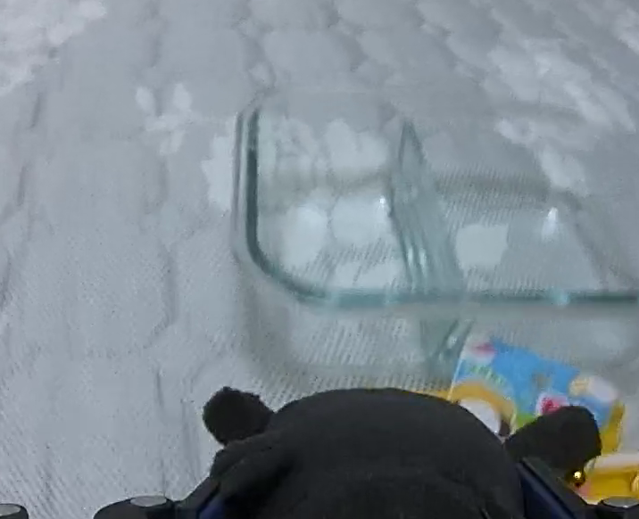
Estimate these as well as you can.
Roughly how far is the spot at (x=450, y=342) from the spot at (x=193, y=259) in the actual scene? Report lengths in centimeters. About 11.7 centimetres.
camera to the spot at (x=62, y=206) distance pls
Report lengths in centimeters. About 30.3 centimetres.
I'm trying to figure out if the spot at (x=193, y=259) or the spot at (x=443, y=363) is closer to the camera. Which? The spot at (x=443, y=363).
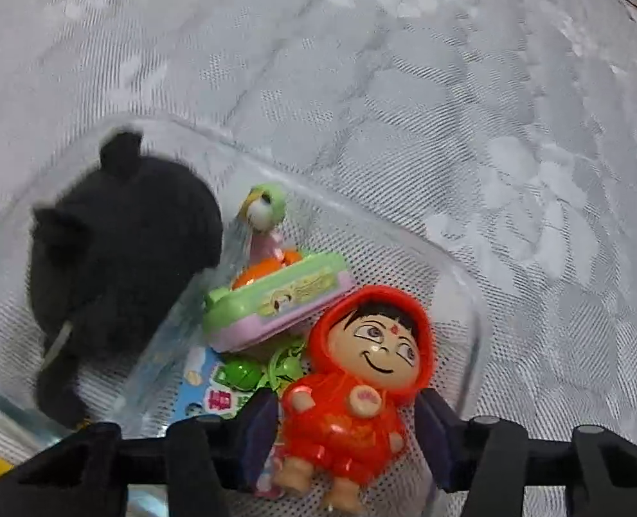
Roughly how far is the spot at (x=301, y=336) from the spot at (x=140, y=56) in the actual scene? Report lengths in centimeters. About 22.7 centimetres.
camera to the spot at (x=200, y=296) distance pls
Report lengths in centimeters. About 17.9 centimetres.
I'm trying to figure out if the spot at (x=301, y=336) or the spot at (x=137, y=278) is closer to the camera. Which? The spot at (x=137, y=278).
